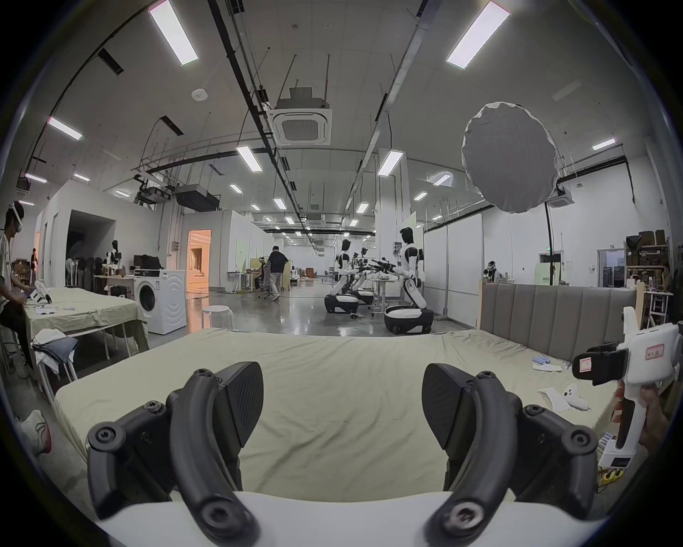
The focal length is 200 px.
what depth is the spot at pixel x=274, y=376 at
roughly 2.2 ft

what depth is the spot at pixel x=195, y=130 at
roughly 13.4 ft

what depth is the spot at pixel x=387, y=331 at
roughly 9.8 ft

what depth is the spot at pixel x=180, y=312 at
roughly 7.3 ft

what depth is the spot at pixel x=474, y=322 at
roughly 8.7 ft

